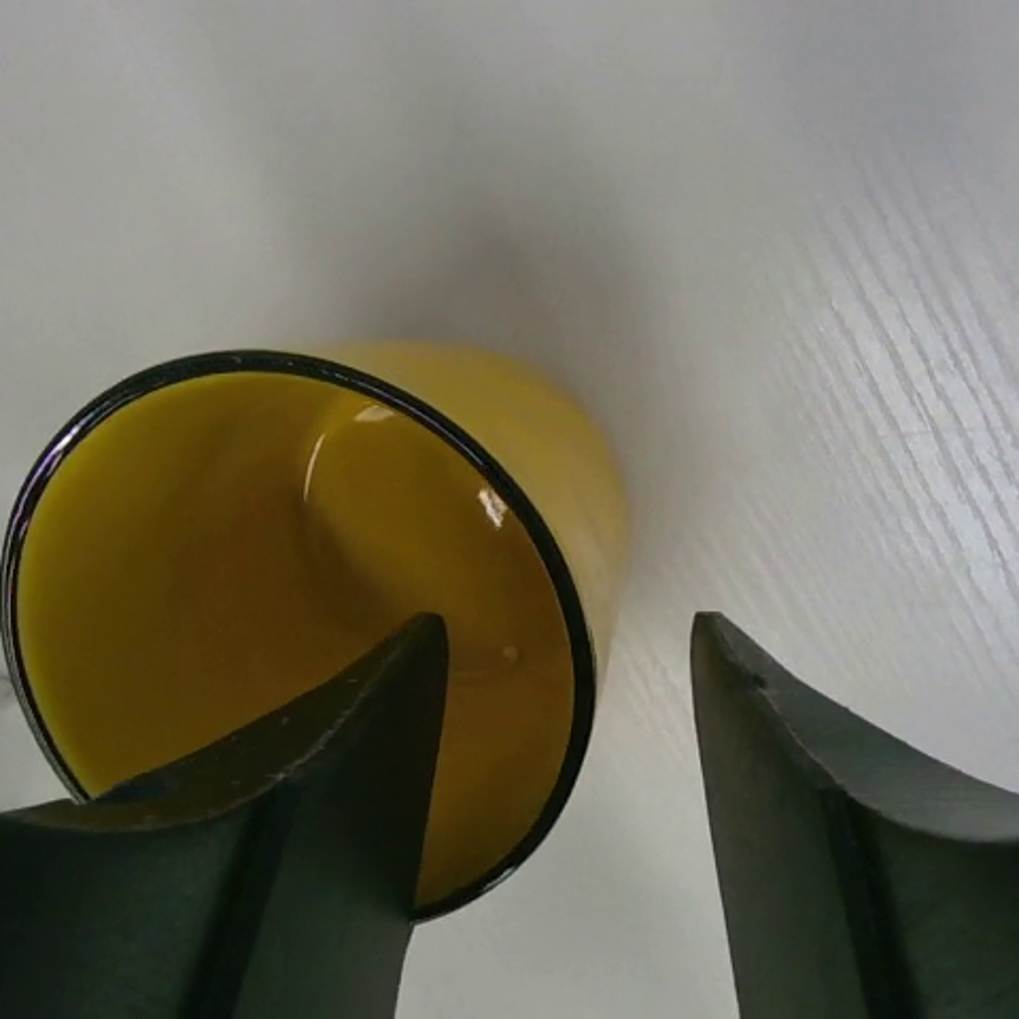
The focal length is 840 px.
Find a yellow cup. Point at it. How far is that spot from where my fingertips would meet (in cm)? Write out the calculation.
Where the fingertips would meet: pixel (567, 629), depth: about 14.9 cm
Yellow cup: pixel (245, 510), depth: about 17.2 cm
Ahead = object depth - fingertip depth = 17.2 - 14.9 = 2.3 cm
Right of the fingertips: about -6.7 cm
Down from the fingertips: about -2.1 cm
Total distance = sqrt(ahead^2 + right^2 + down^2) = sqrt(2.3^2 + (-6.7)^2 + (-2.1)^2) = 7.4 cm
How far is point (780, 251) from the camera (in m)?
0.176
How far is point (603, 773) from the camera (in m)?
0.209
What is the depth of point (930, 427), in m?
0.180
